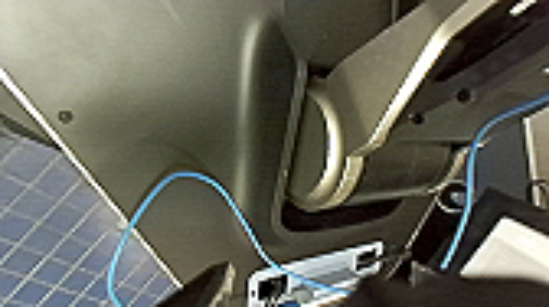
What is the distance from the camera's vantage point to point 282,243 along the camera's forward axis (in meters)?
0.347

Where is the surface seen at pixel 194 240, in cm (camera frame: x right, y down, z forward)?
(-7.6, 7.9, 29.5)

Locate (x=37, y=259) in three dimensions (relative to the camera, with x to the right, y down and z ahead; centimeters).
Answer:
(-43.7, 18.5, 54.5)

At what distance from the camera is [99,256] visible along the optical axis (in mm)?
596

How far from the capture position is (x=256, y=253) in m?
0.337

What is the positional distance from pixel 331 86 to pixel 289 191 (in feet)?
0.371

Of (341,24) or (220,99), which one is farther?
(341,24)

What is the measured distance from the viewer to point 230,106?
27.8cm

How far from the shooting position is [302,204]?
288 millimetres

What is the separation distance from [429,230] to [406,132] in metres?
1.067

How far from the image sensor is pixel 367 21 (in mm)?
372

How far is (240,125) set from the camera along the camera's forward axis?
0.287m

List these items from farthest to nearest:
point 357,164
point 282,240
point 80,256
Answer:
point 80,256 > point 282,240 > point 357,164

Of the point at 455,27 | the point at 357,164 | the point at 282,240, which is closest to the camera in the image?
the point at 455,27

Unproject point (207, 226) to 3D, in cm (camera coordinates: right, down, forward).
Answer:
(-6.4, 6.7, 29.7)

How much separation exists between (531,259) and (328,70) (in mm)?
916

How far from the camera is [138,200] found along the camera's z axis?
0.848 ft

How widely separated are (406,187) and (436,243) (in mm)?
968

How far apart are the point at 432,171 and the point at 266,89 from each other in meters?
0.189

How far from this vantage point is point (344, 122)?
9.34 inches

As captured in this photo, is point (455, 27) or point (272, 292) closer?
point (455, 27)

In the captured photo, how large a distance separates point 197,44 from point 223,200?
0.493 feet
